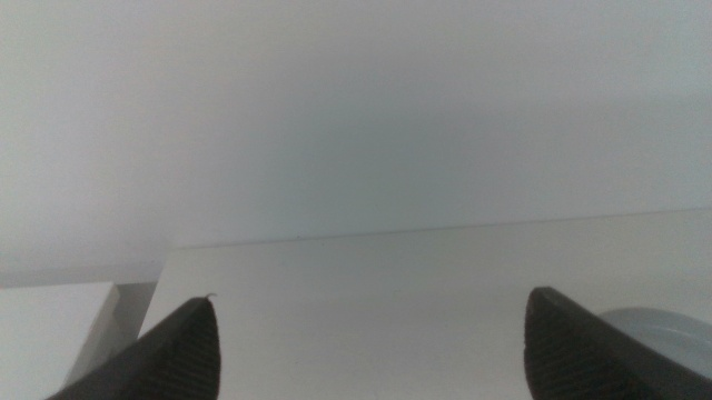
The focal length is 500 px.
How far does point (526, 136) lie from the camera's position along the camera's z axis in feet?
2.107

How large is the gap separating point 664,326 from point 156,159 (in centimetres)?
59.9

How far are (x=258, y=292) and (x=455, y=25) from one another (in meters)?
0.384

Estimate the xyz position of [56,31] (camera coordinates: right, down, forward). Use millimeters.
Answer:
(-324, -182, 536)

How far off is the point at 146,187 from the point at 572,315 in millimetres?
626

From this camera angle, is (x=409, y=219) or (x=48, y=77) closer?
(x=48, y=77)

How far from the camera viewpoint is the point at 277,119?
23.82 inches

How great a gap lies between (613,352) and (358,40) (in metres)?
0.525

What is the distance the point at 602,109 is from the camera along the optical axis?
629 mm

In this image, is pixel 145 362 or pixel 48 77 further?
pixel 48 77

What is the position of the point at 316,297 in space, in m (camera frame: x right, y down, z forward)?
(-0.053, 0.112, 0.592)

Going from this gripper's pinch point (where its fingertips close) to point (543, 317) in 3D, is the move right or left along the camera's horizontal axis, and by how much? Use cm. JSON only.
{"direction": "right", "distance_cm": 3.5}

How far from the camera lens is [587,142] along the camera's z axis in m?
0.654

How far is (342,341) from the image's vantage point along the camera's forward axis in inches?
20.94

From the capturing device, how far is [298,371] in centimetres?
50.2

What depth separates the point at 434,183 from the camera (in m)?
0.671

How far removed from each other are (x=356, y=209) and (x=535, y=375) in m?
0.573

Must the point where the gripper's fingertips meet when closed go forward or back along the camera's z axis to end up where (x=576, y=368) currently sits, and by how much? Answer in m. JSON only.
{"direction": "back", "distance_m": 0.024}

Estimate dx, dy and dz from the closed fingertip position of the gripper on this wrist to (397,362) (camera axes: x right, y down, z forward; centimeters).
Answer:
(3.3, 13.2, 38.7)

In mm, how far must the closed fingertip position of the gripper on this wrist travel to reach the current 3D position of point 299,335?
444

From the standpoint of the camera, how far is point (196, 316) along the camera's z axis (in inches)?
4.10

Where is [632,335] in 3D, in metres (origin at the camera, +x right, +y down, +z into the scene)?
(0.277, 0.136, 0.517)

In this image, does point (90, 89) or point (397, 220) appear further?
point (397, 220)

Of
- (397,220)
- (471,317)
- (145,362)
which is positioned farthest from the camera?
(397,220)

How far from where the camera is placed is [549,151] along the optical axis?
657 millimetres

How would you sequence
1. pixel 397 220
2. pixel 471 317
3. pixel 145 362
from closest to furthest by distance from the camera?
pixel 145 362 → pixel 471 317 → pixel 397 220

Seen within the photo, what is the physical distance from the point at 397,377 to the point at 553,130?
0.367 meters
